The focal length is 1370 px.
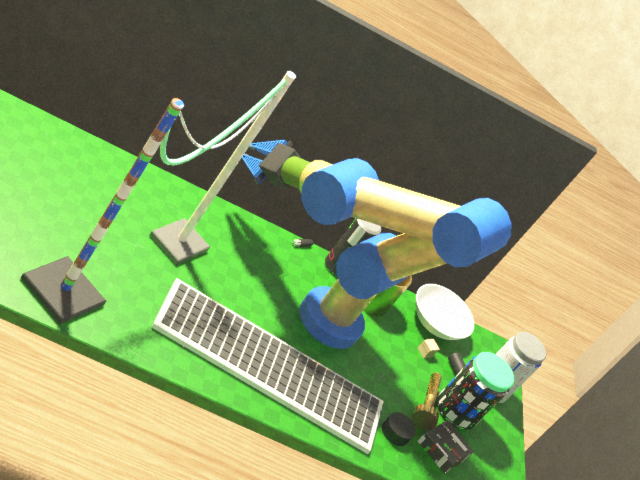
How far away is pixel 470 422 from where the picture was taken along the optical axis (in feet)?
8.31

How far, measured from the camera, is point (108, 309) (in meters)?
2.29

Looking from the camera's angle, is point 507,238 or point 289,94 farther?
point 289,94

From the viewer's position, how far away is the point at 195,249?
248.5 centimetres

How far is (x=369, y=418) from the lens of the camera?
241.8cm

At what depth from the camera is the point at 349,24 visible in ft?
9.15

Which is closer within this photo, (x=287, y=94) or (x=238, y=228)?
(x=238, y=228)

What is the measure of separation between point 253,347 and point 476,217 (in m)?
0.45

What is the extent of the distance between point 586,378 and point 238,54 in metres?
1.82

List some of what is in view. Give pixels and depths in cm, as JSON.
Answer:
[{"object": "cap", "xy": [398, 429], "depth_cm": 242.4}, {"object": "cube", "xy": [428, 348], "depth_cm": 262.4}]

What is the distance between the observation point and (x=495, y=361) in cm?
251.4

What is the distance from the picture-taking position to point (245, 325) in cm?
241.4

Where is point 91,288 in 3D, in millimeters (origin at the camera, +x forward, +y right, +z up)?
(2285, -380, -81)

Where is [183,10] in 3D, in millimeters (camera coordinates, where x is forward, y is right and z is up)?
(2802, -279, 469)

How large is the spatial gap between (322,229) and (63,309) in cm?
101.6

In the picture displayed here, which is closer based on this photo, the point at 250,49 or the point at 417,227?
the point at 417,227

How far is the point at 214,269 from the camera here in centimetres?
249.8

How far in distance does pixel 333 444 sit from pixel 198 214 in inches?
18.50
